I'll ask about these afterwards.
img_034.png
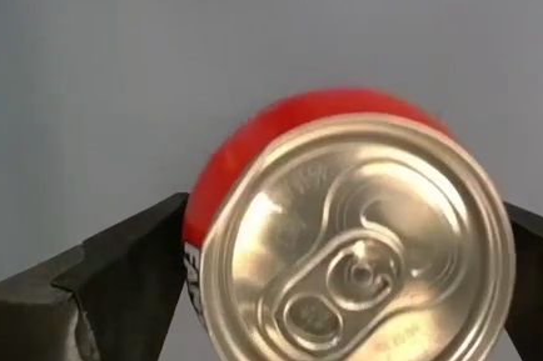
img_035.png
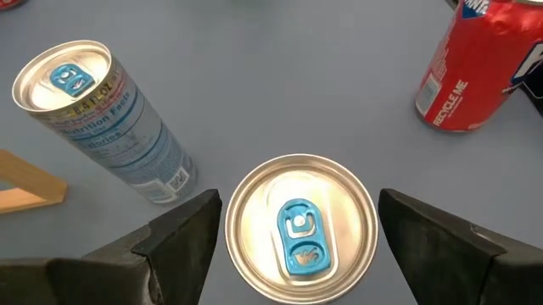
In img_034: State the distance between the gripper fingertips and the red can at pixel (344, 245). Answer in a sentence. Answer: The red can at pixel (344, 245) lies roughly 32 mm from the fingertips.
